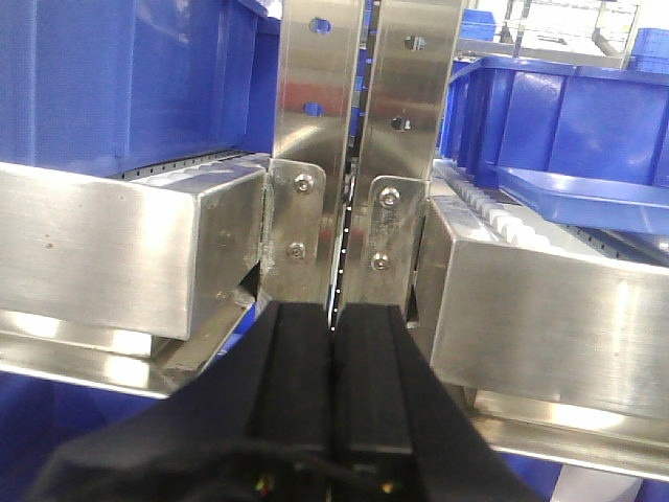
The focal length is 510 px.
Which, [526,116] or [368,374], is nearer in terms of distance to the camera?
[368,374]

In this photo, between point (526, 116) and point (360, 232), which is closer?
point (360, 232)

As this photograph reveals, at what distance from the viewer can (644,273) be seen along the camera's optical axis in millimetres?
215

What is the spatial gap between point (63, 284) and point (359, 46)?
20.7 cm

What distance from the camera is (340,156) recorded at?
332mm

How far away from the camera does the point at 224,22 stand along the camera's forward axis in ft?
1.789

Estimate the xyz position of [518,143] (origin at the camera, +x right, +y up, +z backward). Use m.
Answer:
(0.256, 0.111, -0.683)

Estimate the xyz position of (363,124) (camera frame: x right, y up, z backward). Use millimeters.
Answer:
(26, 66, -328)

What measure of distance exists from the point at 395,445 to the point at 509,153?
2.203 ft

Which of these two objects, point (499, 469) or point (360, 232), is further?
point (360, 232)

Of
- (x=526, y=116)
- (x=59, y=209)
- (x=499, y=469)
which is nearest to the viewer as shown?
(x=499, y=469)

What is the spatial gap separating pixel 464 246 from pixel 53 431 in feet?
3.054

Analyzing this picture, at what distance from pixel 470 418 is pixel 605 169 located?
56.2 centimetres

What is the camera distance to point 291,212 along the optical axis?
349 millimetres

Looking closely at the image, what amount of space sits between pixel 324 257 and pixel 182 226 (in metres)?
0.148

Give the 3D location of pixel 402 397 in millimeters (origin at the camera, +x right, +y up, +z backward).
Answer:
(12, -26, -80)

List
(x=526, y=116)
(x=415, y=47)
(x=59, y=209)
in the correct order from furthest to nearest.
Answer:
(x=526, y=116) > (x=415, y=47) > (x=59, y=209)

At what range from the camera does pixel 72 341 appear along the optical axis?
0.265 meters

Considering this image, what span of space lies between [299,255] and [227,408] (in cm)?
28.4

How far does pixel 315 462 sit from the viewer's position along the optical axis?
0.223 ft

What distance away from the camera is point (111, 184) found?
222 mm

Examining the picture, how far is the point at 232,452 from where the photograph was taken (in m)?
0.061

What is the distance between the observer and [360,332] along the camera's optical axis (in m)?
0.098
